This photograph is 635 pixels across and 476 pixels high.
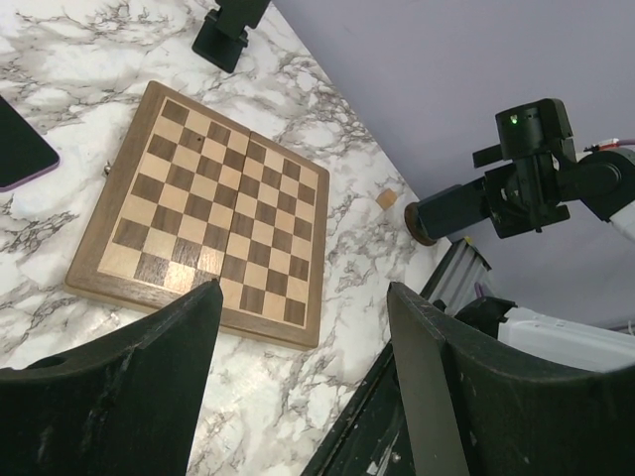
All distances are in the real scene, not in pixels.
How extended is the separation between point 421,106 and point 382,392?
52.8 cm

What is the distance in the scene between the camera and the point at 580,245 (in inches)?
28.51

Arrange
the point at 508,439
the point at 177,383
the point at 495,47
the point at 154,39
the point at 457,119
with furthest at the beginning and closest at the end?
the point at 457,119 → the point at 495,47 → the point at 154,39 → the point at 177,383 → the point at 508,439

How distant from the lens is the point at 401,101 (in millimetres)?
766

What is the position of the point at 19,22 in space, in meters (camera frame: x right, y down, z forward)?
(-0.350, -0.257, 0.449)

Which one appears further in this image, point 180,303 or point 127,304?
point 127,304

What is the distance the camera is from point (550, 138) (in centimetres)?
43.4

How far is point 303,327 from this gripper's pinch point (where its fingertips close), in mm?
351

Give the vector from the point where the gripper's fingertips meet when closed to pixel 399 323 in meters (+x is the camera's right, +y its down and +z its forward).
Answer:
(0.033, 0.009, -0.017)

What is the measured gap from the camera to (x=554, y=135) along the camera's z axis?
432 mm

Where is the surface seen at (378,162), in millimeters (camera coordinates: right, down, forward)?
(115, -159, 769)

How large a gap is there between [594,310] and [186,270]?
786 millimetres

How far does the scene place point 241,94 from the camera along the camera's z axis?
617 millimetres

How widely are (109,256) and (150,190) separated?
0.091m

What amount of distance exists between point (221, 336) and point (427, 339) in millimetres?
384

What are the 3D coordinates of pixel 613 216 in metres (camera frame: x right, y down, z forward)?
(0.307, -0.027, 0.402)

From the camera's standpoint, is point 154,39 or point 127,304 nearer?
point 127,304

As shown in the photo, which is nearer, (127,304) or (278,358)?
(127,304)

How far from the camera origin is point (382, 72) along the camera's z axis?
2.485ft

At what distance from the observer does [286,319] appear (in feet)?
1.566

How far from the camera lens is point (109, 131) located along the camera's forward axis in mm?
463

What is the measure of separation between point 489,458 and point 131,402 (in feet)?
0.229

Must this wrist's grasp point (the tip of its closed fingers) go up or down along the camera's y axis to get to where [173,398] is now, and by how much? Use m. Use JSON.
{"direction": "down", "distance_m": 0.022}

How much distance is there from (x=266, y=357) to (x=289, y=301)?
7.2 cm

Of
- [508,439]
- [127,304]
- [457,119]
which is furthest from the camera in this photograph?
[457,119]

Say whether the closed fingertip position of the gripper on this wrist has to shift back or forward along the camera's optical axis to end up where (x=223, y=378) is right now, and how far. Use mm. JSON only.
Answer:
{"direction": "forward", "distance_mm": 282}

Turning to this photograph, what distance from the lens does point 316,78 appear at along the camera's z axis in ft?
2.476
